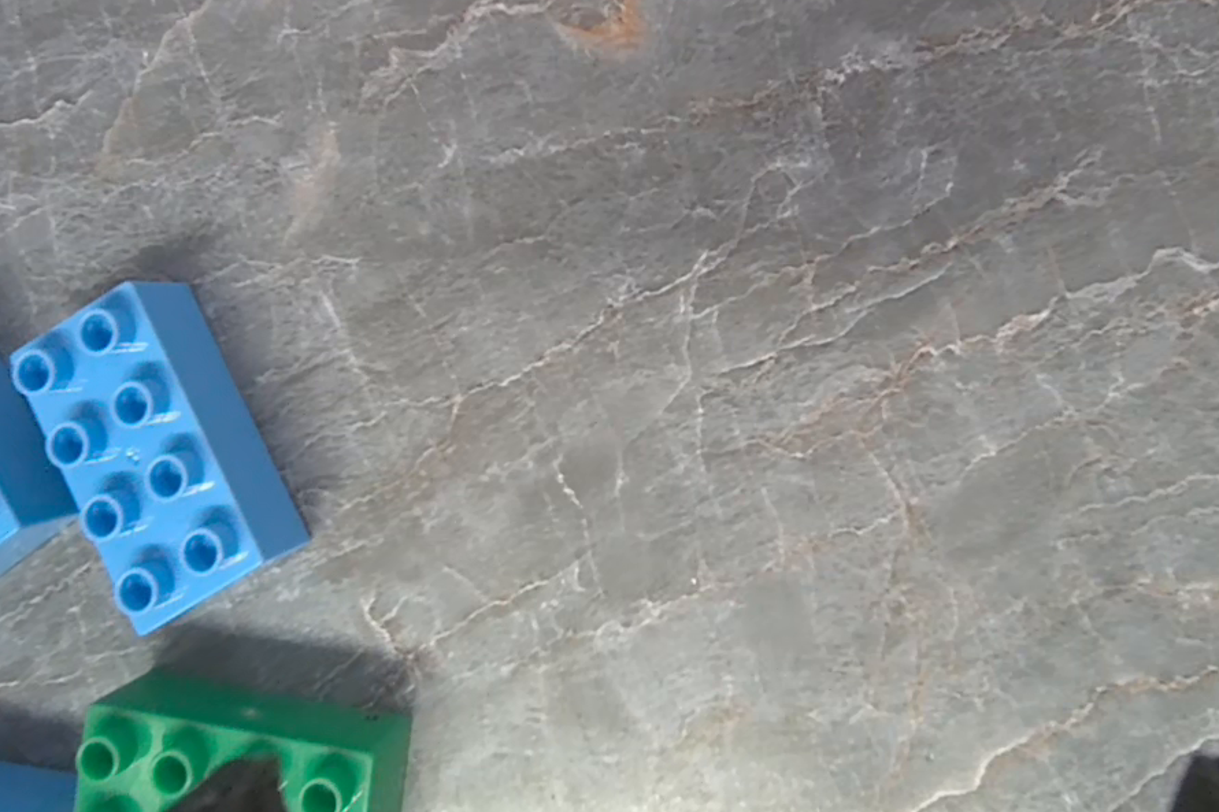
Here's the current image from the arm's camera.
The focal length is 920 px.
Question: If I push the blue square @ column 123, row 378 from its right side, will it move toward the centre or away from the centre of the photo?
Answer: away from the centre

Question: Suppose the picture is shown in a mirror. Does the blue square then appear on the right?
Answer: yes

